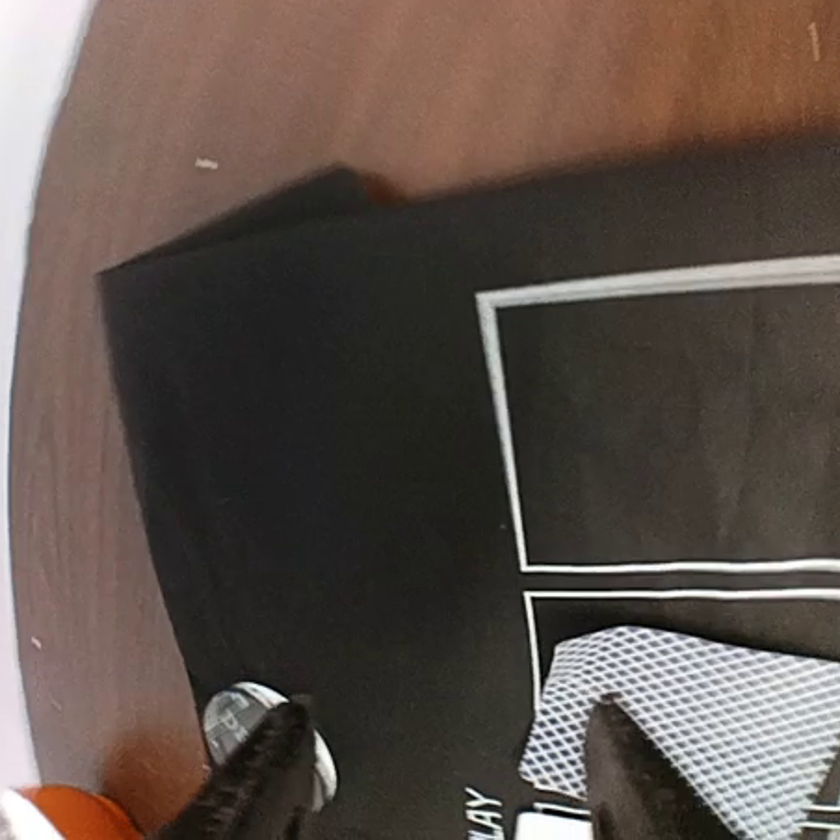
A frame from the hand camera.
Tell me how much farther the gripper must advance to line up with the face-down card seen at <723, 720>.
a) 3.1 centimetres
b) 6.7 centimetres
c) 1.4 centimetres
a
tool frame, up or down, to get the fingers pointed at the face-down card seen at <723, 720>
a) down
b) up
a
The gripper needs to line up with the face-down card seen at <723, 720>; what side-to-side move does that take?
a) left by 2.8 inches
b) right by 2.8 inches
b
